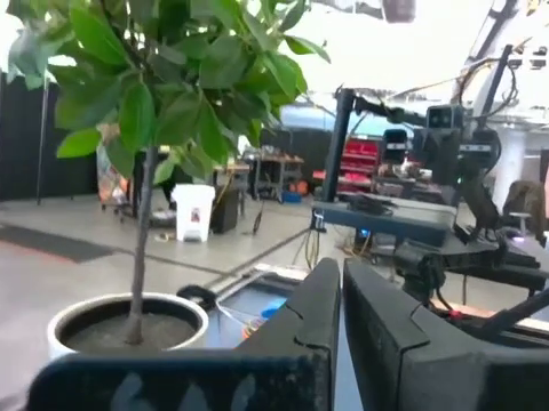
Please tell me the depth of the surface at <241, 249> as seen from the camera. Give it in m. 4.01 metres
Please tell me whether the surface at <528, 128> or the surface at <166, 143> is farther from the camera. the surface at <528, 128>
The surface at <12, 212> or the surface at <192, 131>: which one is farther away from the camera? the surface at <12, 212>
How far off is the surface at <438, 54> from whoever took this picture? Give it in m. 3.70 metres
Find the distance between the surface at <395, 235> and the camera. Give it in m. 1.12 metres
